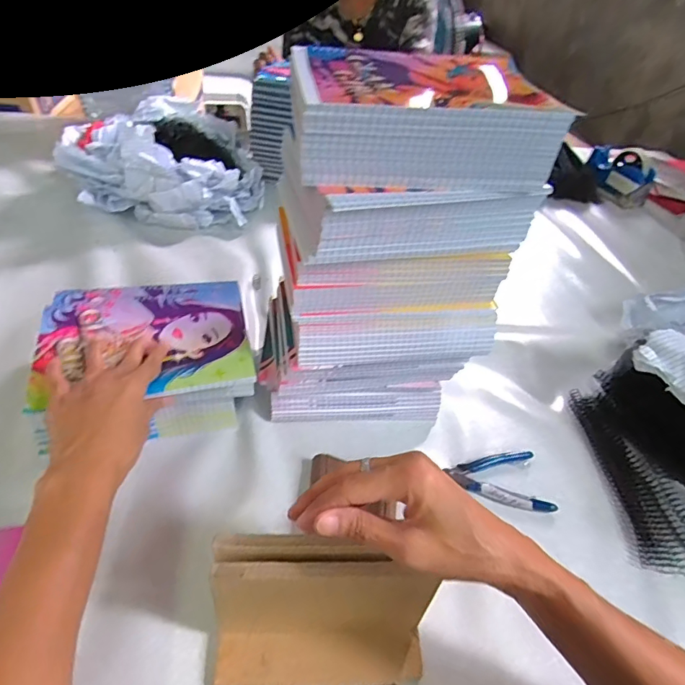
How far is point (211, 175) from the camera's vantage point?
785 millimetres

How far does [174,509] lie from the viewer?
1.415ft

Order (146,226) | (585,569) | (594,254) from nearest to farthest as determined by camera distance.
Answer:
1. (585,569)
2. (146,226)
3. (594,254)

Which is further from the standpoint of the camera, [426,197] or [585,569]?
[585,569]

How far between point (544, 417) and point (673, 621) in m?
0.23

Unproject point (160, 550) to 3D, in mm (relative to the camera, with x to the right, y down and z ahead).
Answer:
(-161, 184, 402)

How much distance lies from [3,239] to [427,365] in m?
0.73

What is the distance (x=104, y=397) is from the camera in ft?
1.19

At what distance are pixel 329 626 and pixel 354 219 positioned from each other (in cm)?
32.1

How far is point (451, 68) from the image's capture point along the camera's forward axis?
0.41m

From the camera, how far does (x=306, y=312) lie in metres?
0.41

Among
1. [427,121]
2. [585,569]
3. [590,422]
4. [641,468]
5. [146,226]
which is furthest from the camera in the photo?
[146,226]

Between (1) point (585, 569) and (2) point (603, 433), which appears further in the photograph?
(2) point (603, 433)

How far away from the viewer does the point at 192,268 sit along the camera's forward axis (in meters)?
0.74

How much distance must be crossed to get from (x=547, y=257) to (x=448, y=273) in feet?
2.07

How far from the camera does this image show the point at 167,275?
2.352 feet

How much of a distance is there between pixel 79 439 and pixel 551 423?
1.699ft

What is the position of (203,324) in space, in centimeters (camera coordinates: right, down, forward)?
(-14.9, -2.0, 48.8)

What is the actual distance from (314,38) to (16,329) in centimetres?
108.1

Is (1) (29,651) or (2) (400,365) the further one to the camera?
(2) (400,365)

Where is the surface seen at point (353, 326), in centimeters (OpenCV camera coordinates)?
(1.1, -1.5, 42.9)

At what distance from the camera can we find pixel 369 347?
444 mm

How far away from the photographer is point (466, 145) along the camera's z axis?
33.8 cm
